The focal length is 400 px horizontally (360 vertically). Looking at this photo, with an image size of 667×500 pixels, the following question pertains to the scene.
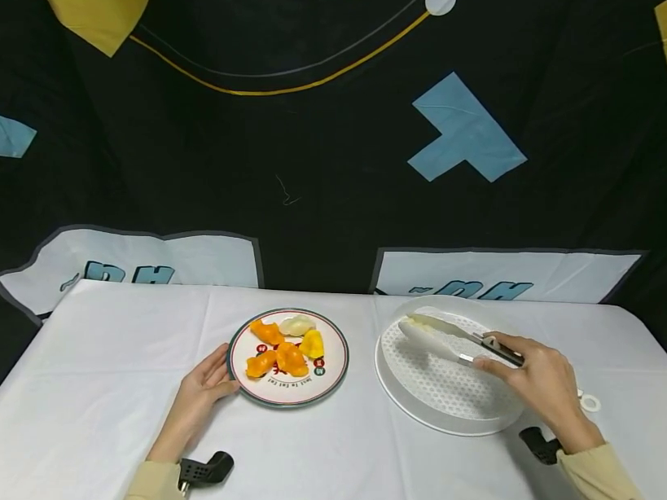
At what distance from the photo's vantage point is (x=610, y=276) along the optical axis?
682mm

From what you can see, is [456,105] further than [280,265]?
No

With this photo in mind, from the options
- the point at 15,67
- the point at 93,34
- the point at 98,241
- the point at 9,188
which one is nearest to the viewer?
the point at 93,34

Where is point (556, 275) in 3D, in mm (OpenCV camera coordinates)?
(376, 48, 682)

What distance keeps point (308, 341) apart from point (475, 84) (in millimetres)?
439

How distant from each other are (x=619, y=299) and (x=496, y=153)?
0.449 metres

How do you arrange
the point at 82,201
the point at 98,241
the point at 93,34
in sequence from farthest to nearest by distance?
the point at 98,241, the point at 82,201, the point at 93,34

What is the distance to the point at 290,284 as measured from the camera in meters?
0.702

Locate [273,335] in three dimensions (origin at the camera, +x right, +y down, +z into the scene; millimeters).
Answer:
(-92, 145, 605)

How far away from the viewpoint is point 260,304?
0.678 metres

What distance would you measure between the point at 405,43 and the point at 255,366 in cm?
48.4

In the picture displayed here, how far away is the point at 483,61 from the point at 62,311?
712 millimetres

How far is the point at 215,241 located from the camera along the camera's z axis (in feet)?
2.010

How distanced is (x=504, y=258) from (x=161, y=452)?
22.30 inches

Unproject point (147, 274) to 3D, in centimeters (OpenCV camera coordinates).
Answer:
(-32.4, 4.7, 67.8)

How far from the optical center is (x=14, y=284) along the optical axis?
55.2 cm

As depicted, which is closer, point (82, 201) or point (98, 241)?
point (82, 201)

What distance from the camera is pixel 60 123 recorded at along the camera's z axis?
45.9cm

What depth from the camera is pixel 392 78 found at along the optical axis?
0.413 metres

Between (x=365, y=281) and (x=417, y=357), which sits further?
(x=365, y=281)

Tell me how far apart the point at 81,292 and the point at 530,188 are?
2.371ft

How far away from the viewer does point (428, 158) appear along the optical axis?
48.9 cm

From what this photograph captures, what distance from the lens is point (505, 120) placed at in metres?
0.456
